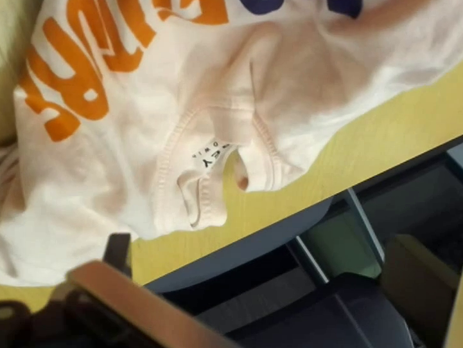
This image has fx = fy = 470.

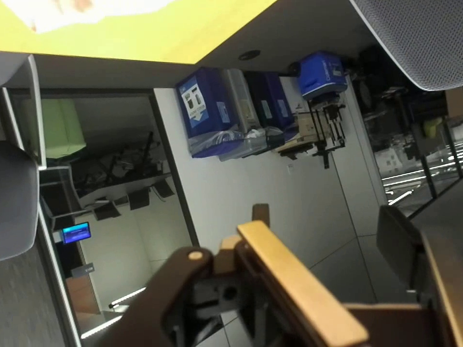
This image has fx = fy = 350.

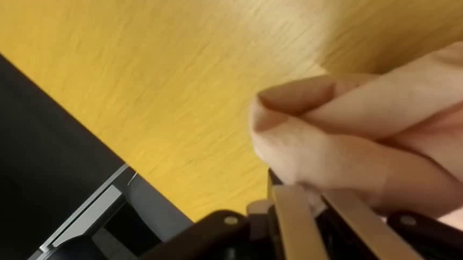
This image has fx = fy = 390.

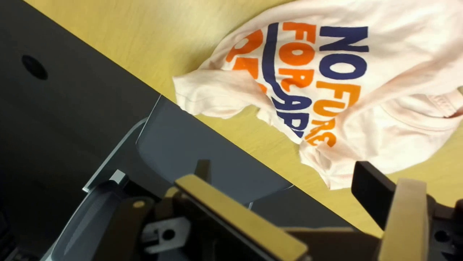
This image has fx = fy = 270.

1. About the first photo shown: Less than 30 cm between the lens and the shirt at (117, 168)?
Yes.
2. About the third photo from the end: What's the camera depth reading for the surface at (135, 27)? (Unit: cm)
37.4
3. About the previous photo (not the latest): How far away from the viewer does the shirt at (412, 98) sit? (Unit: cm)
13.9
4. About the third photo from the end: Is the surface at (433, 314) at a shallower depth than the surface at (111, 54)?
Yes.
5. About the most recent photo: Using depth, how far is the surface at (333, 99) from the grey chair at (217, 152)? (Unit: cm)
54.9
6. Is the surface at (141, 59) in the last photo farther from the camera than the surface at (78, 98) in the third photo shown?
Yes.
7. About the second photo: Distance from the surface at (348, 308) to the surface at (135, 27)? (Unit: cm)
36.4
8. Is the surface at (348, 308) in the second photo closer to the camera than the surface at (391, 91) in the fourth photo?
Yes.
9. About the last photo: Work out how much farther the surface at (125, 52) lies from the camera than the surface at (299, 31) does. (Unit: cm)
10.6
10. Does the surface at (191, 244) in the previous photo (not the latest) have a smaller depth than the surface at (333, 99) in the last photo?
Yes.
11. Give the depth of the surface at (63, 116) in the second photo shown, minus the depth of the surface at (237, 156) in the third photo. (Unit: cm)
274.2
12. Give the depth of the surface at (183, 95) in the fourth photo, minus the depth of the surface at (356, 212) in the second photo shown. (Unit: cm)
-426.4
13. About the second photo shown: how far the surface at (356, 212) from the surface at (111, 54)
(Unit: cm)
464.6
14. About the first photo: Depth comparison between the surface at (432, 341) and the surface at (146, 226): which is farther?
surface at (146, 226)
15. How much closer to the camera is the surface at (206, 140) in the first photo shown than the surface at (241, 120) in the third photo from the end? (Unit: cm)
300.5
